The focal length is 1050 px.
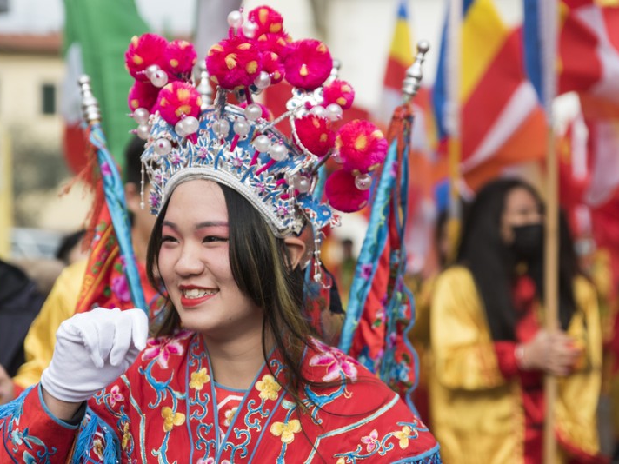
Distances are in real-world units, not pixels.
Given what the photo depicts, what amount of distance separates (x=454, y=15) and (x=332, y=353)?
227 inches

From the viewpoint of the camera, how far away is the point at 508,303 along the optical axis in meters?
5.25

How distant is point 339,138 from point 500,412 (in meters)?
2.95

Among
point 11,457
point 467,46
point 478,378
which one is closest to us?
point 11,457

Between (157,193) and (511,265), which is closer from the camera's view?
(157,193)

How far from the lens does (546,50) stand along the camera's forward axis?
5509mm

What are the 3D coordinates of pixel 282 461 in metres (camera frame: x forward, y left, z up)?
(2.43, 0.06, -0.53)

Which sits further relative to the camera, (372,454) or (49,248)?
(49,248)

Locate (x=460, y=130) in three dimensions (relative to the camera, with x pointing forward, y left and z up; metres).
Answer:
(7.90, -1.14, 0.76)

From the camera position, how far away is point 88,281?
3355mm

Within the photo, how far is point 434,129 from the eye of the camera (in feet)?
32.8

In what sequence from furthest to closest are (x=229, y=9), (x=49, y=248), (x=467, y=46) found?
(x=49, y=248), (x=467, y=46), (x=229, y=9)

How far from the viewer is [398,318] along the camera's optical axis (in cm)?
350

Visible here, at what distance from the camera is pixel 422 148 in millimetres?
8962

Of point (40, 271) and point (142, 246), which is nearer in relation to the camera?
point (142, 246)

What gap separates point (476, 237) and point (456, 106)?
237 centimetres

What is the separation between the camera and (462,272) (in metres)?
5.41

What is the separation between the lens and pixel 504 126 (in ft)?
24.8

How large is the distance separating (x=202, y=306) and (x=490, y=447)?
3.12m

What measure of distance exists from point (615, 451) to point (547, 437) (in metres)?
4.36

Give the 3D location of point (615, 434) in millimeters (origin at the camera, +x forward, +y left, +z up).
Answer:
(8463, -2472, -1642)

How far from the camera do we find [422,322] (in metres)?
6.45

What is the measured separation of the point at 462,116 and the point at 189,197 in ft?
19.1
